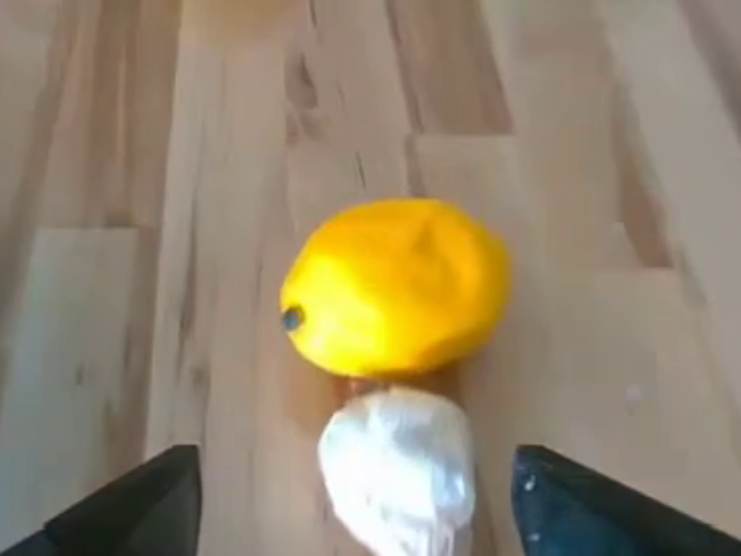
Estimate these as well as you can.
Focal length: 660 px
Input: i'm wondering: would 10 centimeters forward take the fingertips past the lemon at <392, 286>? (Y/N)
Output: Y
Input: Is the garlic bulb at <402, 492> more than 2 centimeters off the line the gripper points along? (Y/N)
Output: Y
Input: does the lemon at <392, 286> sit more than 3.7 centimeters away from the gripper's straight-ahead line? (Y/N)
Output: N
